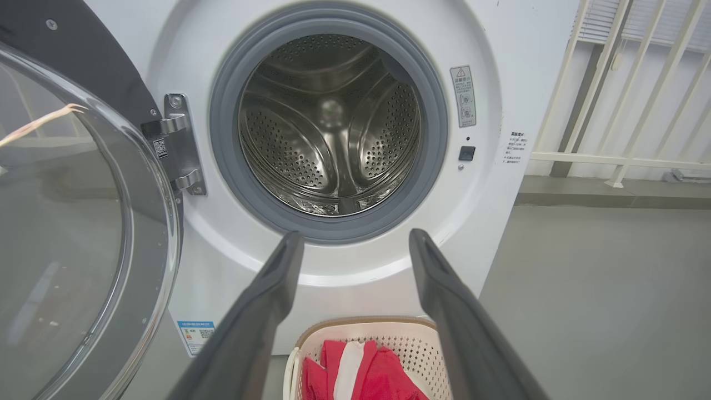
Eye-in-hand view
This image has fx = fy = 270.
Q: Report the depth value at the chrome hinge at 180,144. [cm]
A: Its depth is about 34.2 centimeters.
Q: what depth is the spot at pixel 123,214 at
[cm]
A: I'd say 25.9 centimeters.
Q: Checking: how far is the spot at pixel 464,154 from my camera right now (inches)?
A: I'd say 16.0 inches.
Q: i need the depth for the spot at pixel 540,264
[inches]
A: The spot at pixel 540,264 sits about 36.1 inches away.
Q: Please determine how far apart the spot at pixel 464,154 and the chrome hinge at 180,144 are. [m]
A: Close to 0.398 meters.
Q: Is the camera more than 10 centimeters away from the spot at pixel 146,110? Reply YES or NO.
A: YES
